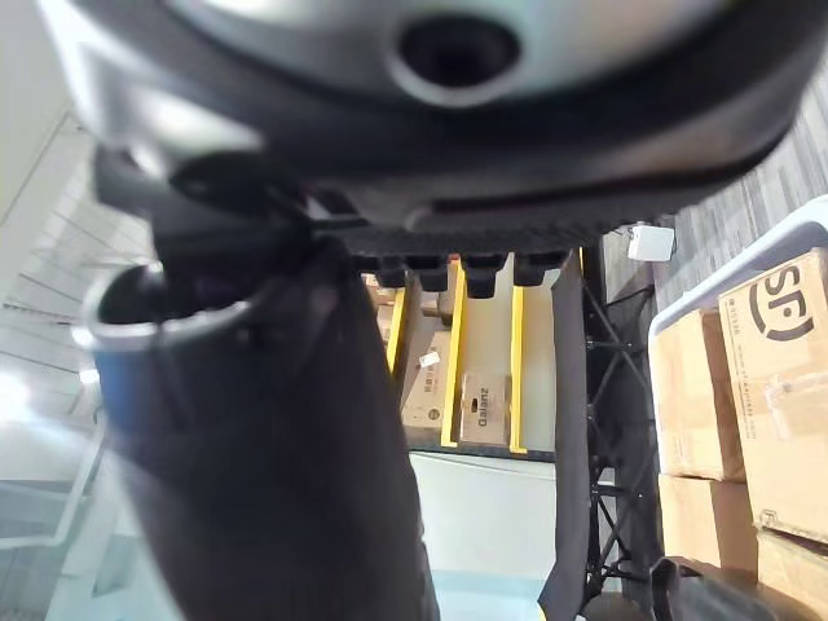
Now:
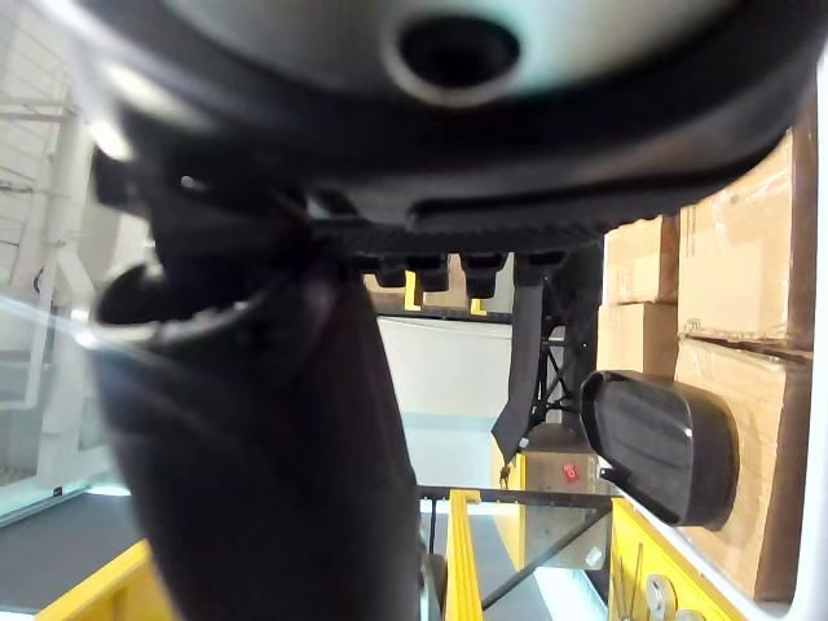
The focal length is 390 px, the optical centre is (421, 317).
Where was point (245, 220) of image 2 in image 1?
on the gripper
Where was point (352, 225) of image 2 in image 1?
on the gripper
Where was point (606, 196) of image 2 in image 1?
on the gripper
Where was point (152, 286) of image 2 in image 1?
on the gripper
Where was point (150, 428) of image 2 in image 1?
on the gripper
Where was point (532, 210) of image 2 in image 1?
on the gripper
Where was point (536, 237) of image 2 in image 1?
on the gripper
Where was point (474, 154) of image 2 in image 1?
on the gripper
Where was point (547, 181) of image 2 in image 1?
on the gripper
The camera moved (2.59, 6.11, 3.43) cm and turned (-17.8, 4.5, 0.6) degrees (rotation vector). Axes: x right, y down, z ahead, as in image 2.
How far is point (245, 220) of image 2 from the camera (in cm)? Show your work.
Same point in image 1: it moves with the camera, so can't triangulate
Depth by eye ≈ 5.5 cm
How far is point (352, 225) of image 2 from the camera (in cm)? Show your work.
Same point in image 1: it moves with the camera, so can't triangulate
Depth by eye ≈ 6.3 cm
